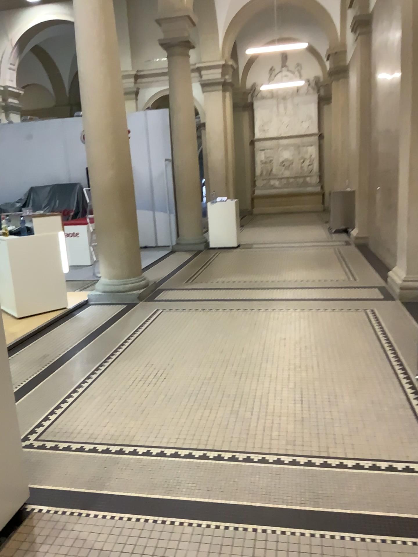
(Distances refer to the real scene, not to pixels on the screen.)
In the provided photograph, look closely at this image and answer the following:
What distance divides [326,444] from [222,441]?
0.58m

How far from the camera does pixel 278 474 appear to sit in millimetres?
2332

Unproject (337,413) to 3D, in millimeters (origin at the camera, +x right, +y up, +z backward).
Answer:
(805, -878, -2887)

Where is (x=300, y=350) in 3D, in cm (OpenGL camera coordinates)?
(79, -67, -396)

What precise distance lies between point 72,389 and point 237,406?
1259 mm

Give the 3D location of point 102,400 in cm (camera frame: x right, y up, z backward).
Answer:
(-74, -90, -325)

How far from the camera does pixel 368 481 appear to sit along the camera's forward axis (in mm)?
2238

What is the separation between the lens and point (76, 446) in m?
2.67

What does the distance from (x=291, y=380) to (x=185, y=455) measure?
1.15m

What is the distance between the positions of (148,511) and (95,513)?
0.80 feet

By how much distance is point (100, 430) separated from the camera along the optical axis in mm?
2832

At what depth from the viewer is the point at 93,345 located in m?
4.34

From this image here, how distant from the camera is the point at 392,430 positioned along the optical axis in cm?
265

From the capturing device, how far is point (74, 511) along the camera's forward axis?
84.9 inches

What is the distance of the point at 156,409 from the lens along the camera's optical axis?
3.08 m

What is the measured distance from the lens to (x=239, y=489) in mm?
2234

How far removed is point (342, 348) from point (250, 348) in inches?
30.6
